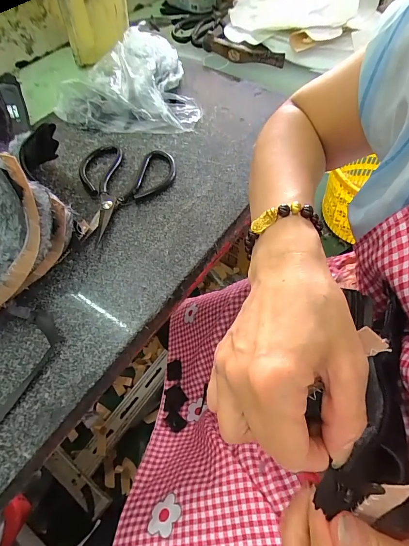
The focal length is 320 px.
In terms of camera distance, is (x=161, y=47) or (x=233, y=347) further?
(x=161, y=47)

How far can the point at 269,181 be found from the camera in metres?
0.252

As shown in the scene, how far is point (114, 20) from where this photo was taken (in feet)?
1.720

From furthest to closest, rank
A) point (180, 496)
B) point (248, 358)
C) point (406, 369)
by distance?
point (180, 496) > point (406, 369) > point (248, 358)

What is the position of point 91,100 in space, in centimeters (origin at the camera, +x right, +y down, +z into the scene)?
(-15.1, -23.1, 42.2)

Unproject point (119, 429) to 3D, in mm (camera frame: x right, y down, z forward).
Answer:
(-240, 443, 892)

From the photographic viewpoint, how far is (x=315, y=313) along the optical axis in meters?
0.166

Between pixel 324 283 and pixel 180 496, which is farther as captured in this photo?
pixel 180 496

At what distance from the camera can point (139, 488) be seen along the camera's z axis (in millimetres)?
399

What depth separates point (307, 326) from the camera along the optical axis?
0.162 metres

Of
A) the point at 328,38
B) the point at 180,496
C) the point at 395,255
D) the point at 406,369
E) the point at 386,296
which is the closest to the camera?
the point at 406,369

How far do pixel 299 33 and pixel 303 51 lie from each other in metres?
0.032

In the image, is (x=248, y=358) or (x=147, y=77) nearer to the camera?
(x=248, y=358)

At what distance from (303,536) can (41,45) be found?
76.7cm

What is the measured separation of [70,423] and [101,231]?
188 mm

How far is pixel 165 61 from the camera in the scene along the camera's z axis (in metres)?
0.466

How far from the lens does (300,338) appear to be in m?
0.158

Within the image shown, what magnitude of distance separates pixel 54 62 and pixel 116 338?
556 mm

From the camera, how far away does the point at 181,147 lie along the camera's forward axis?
1.385 ft

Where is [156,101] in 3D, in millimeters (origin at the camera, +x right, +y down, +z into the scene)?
(-62, -222, 408)

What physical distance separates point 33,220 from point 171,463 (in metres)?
0.349

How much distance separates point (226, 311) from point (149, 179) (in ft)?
0.755

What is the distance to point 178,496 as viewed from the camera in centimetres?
35.5
